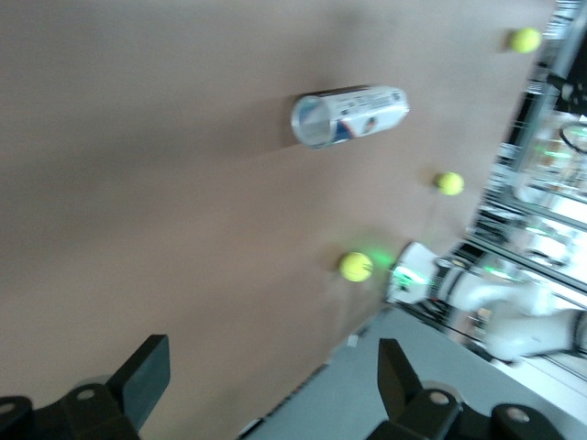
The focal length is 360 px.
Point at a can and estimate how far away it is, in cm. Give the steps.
Pixel: (326, 119)
Opposite edges: (343, 91), (356, 136)
Apparent size = √((356 - 343)² + (136 - 91)²) = 47 px
True size ≈ 6.8 cm
Distance from the camera = focal length · true size / apparent size = 360 · 6.8 / 47 = 52.1 cm
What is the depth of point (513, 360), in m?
0.902
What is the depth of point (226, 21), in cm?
38.2
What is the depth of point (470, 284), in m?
1.015
